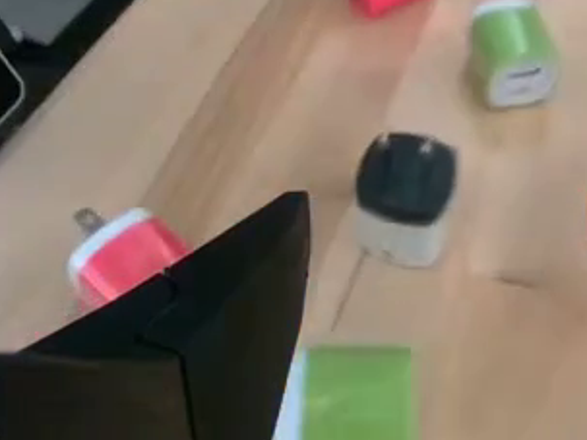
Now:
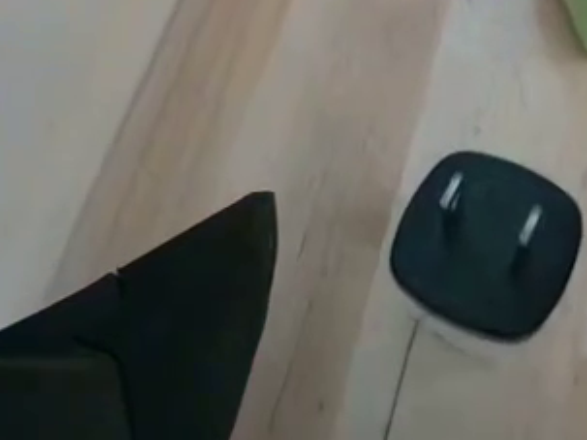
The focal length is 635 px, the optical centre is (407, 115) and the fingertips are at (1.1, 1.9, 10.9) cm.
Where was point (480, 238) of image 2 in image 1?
[402, 164]
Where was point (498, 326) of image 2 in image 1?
[411, 209]
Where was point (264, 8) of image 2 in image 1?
[285, 67]
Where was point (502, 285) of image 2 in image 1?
[414, 190]
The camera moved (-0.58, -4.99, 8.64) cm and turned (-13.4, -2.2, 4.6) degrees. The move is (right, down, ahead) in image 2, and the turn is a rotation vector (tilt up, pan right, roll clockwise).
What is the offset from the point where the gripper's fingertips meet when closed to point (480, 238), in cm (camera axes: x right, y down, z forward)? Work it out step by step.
Same point in image 1: (402, 164)
Lens distortion: small
Corrected for the turn = (402, 164) rotated by (13.4, 2.2, -4.6) degrees = (425, 14)
Disparity in y = 14 - 238 = -224 px
Pixels from centre = 14 - 115 = -101 px
Depth = (focal length × move down - pixels from centre × move ahead) / disparity = (635 × (-4.99) - (-101) × 8.64) / (-224) = (-3168.65 - (-872.64)) / (-224) = -2296.01 / (-224) = 10.3 cm
Right of the camera = (x - centre x) × depth / focal length = (480 - 407) × 10.3 / 635 = 1.2 cm
Down from the camera = (y - centre y) × depth / focal length = (238 - 115) × 10.3 / 635 = 2.0 cm
From the fingertips = (right, down, depth) - fingertips = (1.2, 2.0, 10.3) - (1.1, 1.9, 10.9) = (0.1, 0.1, -0.6) cm
Between the fingers? yes
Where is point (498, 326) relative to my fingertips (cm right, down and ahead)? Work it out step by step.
Same point in image 1: (411, 209)
Lens distortion: small
Corrected for the turn = (411, 209) rotated by (13.4, 2.2, -4.6) degrees = (437, 58)
Disparity in y = 58 - 326 = -268 px
Pixels from centre = 58 - 115 = -57 px
Depth = (focal length × move down - pixels from centre × move ahead) / disparity = (635 × (-4.99) - (-57) × 8.64) / (-268) = (-3168.65 - (-492.48)) / (-268) = -2676.17 / (-268) = 10.0 cm
Right of the camera = (x - centre x) × depth / focal length = (498 - 407) × 10.0 / 635 = 1.4 cm
Down from the camera = (y - centre y) × depth / focal length = (326 - 115) × 10.0 / 635 = 3.3 cm
From the fingertips = (right, down, depth) - fingertips = (1.4, 3.3, 10.0) - (1.1, 1.9, 10.9) = (0.3, 1.4, -0.9) cm
Between the fingers? maybe
